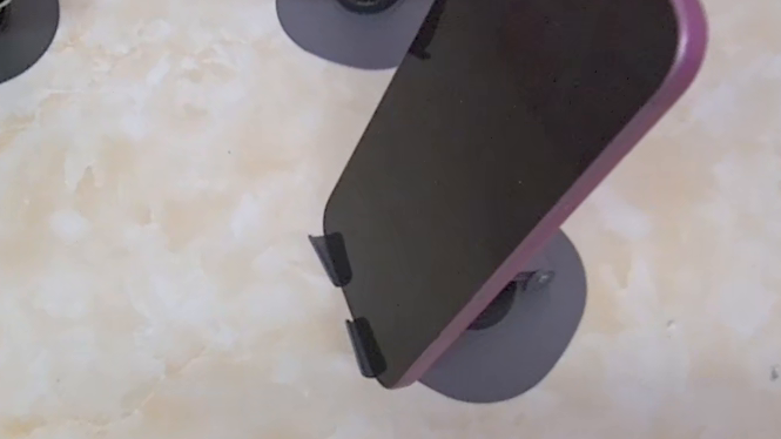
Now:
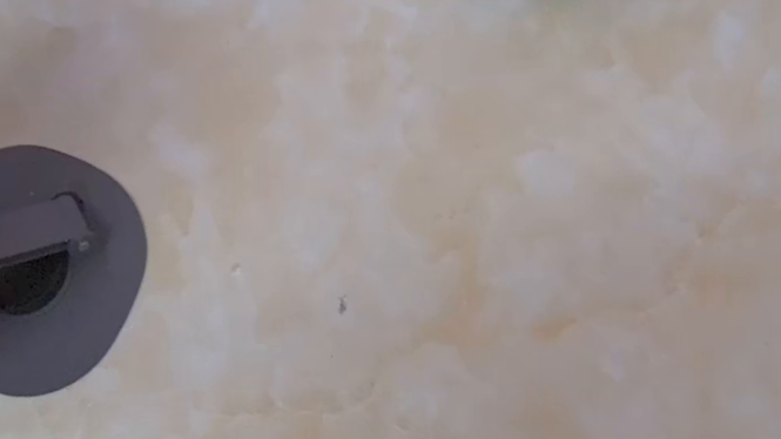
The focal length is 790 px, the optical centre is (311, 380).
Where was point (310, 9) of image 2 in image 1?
[746, 114]
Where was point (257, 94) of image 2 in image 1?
[695, 177]
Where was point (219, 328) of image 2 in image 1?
[653, 373]
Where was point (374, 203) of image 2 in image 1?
out of view
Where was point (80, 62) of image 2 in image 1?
hidden
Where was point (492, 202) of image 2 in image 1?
out of view
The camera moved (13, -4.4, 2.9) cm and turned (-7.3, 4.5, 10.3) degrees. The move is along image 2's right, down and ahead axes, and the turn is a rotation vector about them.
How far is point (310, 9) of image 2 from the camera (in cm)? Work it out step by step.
In image 1: (746, 114)
Lens distortion: small, but non-square pixels can throw off triangulation
Estimated depth ≈ 29.1 cm
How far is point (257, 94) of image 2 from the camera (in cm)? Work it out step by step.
In image 1: (695, 177)
Lens distortion: small, but non-square pixels can throw off triangulation
Estimated depth ≈ 28.6 cm
